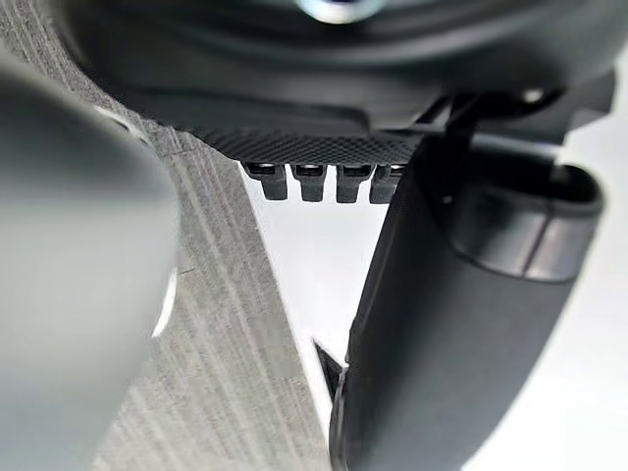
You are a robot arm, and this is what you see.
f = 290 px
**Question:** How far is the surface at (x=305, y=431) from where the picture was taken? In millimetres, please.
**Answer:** 822 mm.

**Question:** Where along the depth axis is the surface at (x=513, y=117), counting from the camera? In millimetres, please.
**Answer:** 45 mm.

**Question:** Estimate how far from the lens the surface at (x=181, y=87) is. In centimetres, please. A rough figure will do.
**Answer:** 5 cm.

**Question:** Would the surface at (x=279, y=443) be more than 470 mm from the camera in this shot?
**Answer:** Yes.

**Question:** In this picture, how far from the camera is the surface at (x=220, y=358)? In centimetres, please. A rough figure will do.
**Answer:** 65 cm.

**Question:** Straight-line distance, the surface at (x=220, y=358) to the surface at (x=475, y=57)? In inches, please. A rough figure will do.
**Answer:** 28 in.

